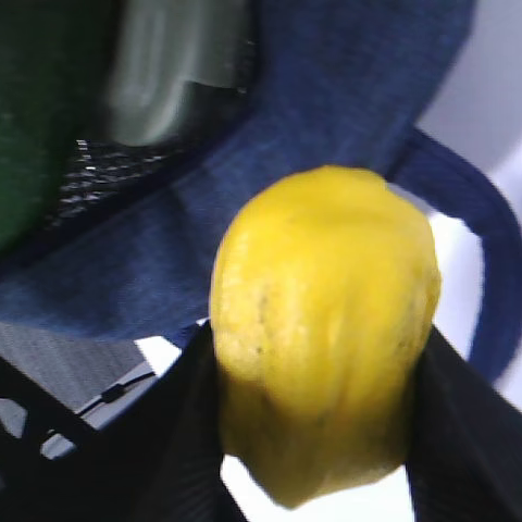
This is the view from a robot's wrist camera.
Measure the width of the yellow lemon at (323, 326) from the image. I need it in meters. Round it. Around 0.04 meters.
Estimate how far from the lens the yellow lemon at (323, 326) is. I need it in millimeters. Around 93 millimeters.
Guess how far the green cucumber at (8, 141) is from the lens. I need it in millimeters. Around 135 millimeters.
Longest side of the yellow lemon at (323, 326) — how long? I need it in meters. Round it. Around 0.06 meters.
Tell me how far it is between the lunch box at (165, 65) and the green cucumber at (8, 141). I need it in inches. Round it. Around 2 inches.
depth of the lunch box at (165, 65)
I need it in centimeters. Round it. Around 15 centimeters.
